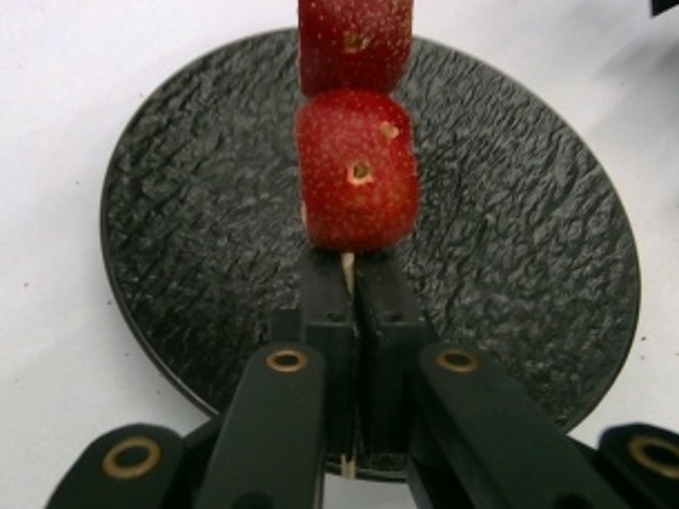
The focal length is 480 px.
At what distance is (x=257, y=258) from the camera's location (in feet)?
0.592

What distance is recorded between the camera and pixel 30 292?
6.65 inches

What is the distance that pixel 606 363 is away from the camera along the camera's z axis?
0.566 feet

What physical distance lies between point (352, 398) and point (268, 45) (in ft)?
0.649

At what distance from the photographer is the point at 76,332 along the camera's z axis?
0.165 meters

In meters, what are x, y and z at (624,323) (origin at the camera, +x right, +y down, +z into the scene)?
(0.101, 0.025, 0.182)

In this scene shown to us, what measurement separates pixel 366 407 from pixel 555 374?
0.113m

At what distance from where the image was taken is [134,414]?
155mm

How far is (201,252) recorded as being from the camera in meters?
0.174

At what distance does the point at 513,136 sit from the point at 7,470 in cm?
23.8

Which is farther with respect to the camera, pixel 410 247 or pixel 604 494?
pixel 410 247

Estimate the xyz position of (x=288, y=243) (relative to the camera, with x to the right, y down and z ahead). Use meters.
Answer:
(-0.020, -0.004, 0.189)

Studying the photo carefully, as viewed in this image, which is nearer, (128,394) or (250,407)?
(250,407)

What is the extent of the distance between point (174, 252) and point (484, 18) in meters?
0.252

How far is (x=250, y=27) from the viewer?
0.876 feet

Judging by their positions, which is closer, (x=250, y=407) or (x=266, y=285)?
(x=250, y=407)

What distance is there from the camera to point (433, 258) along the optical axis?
0.650 ft
